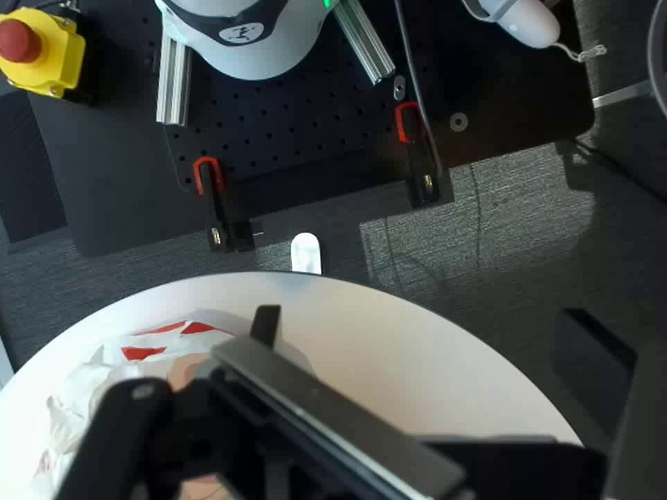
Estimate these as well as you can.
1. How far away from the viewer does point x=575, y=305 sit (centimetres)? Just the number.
142.3
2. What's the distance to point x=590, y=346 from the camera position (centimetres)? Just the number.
14.3
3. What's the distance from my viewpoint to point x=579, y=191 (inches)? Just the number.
54.3
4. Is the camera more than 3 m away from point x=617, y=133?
no
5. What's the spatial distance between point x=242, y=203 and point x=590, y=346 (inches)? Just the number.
18.9
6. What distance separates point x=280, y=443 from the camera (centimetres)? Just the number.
9.1
